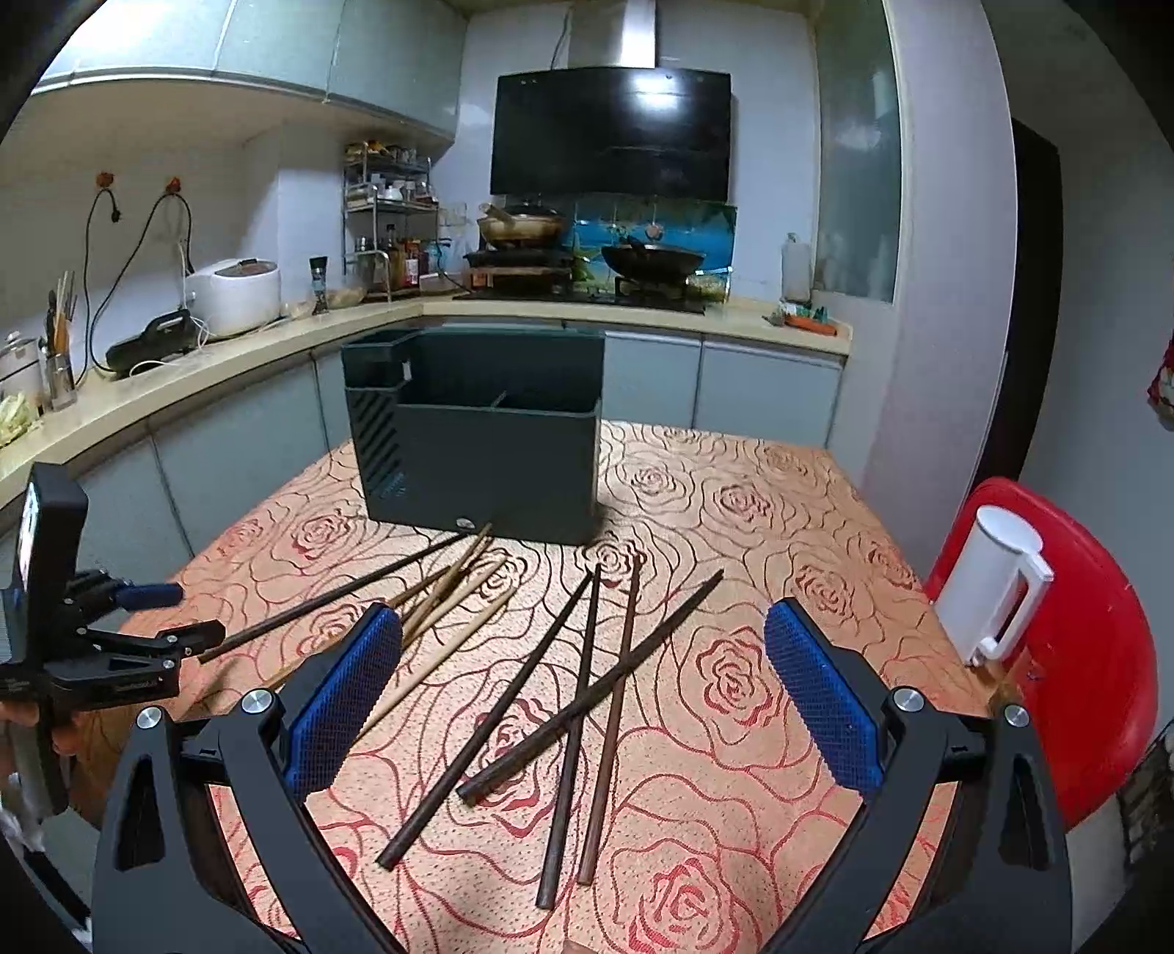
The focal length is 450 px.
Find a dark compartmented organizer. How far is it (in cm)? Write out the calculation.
Location: (485, 456)
Edges: (468, 530), (474, 327)
Size in the image = √((474 - 468)² + (530 - 327)²) = 203 px
Actual size ≈ 16.7 cm
Distance = focal length · actual size / size in the image = 450 · 16.7 / 203 = 37.0 cm
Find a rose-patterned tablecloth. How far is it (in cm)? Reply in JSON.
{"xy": [771, 514], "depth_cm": 42.1}
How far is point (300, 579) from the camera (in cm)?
30.4
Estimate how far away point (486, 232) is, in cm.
124.8
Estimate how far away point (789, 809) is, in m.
0.17
